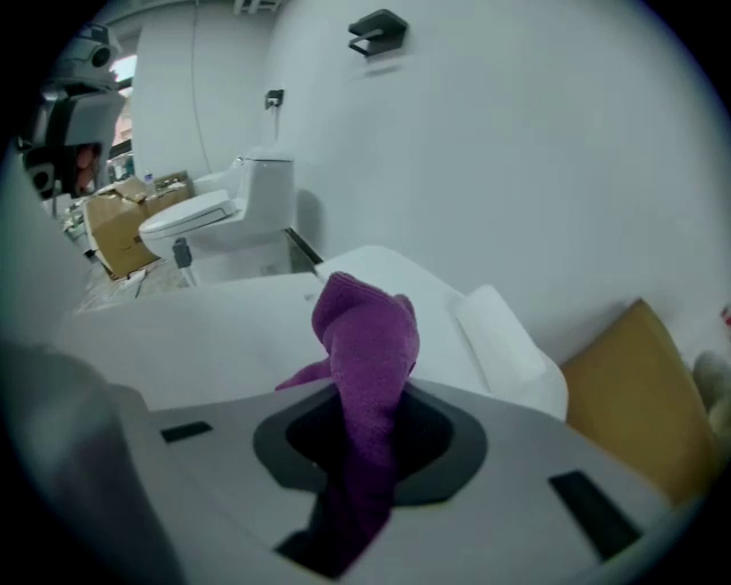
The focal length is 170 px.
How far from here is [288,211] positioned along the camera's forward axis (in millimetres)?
675

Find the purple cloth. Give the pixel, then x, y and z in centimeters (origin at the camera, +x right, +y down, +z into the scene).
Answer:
(364,344), at (-0.2, 2.7, 8.5)

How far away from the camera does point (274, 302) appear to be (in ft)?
0.617

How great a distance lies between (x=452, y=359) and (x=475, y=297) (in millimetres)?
70

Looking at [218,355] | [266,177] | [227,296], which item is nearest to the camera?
[218,355]

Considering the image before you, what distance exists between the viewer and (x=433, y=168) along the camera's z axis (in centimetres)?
35.2

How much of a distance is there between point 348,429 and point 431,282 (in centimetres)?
22.1

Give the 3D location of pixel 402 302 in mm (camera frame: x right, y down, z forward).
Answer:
(20, 6, 99)

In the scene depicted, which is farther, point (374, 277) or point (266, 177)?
point (266, 177)

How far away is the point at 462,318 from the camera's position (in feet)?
0.614

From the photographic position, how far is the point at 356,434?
2.66 inches

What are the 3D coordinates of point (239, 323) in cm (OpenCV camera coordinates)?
(-14.1, 3.6, 16.1)

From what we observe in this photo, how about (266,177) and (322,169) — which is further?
(322,169)

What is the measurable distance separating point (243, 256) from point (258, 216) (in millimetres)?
236

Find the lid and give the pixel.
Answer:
[194,213]

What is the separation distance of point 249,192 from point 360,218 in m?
0.449

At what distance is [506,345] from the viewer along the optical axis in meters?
0.131

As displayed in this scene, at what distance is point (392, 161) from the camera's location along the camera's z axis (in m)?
0.425

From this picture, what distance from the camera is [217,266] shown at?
66.3 cm
